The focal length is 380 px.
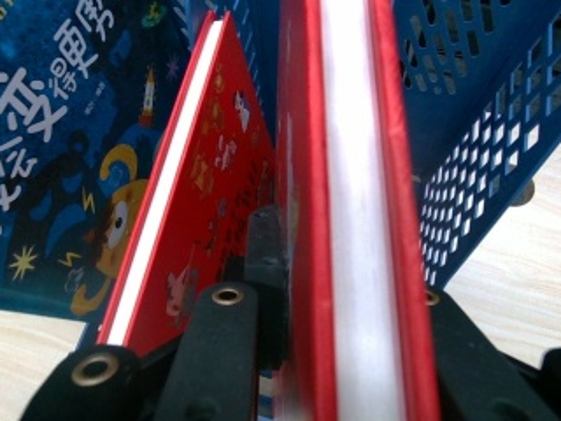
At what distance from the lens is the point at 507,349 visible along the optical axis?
0.351 metres

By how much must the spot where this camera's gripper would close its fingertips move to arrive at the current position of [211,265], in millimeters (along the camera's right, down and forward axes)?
(-40, 19, 78)

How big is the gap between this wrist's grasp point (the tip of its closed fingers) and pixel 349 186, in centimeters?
5.8

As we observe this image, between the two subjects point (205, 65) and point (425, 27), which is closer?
point (205, 65)

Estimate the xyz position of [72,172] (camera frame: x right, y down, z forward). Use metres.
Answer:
(-0.118, -0.022, 0.212)

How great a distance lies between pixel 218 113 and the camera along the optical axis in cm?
17.5

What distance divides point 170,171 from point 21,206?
93 mm

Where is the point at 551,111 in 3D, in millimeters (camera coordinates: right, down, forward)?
(124, -46, 178)

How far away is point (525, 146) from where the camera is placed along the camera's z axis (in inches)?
7.64

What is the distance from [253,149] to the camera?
0.237 m

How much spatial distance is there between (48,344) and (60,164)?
25.6 cm

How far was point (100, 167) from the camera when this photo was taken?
0.771ft

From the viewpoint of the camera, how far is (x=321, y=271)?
0.052 metres

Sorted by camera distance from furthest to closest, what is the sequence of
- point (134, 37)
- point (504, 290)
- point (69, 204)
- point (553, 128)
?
1. point (504, 290)
2. point (134, 37)
3. point (69, 204)
4. point (553, 128)

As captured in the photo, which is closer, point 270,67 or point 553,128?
point 553,128

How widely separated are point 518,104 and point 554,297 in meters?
0.238

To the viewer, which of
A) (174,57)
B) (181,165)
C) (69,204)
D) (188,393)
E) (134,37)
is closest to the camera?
(188,393)

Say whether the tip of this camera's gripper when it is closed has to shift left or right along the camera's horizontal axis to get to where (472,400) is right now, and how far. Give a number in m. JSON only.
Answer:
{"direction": "right", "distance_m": 0.020}

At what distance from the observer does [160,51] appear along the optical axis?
0.268m

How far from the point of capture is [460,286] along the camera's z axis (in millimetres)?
372

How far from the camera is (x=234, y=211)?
0.214m

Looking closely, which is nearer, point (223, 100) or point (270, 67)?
point (223, 100)

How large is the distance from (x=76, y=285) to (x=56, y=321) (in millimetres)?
177

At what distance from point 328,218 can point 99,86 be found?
0.686ft

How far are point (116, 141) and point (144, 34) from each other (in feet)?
0.238

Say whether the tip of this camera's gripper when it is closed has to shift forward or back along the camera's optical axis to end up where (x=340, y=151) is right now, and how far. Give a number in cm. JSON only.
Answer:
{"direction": "back", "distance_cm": 5.5}

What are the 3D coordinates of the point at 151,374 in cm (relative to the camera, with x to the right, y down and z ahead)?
(-2.2, 2.8, 6.5)
